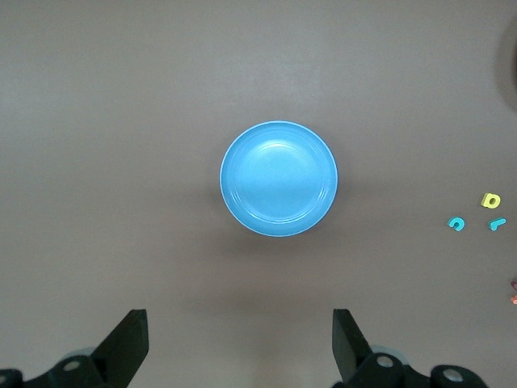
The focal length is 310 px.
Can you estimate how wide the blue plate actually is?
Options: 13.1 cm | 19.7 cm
19.7 cm
